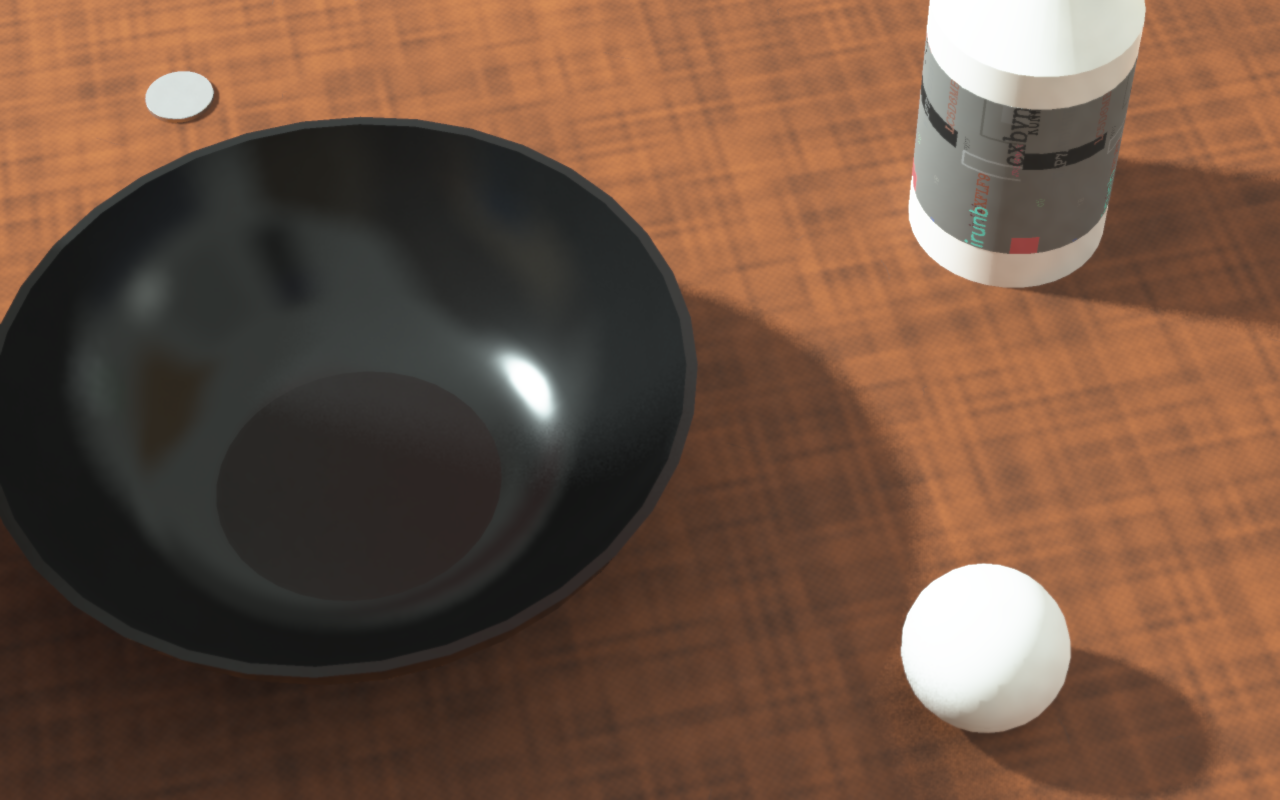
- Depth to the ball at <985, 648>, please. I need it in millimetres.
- Roughly 606 mm.
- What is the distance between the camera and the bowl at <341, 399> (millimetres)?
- Roughly 703 mm.
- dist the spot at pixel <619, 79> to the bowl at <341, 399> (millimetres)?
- Roughly 155 mm.
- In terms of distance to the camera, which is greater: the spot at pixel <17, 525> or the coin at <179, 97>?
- The coin at <179, 97>.
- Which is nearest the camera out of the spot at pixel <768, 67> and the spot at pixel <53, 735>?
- The spot at pixel <53, 735>.
